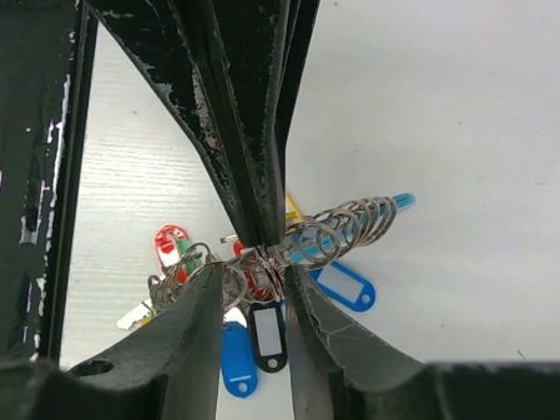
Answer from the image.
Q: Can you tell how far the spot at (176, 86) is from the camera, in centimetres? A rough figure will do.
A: 10 centimetres.
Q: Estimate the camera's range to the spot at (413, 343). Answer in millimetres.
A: 325 millimetres.
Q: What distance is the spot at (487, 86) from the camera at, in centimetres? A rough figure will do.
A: 36 centimetres.
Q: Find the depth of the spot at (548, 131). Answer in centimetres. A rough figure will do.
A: 36 centimetres.
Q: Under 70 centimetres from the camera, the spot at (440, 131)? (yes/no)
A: Yes.
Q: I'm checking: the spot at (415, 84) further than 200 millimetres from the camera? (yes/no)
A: Yes.
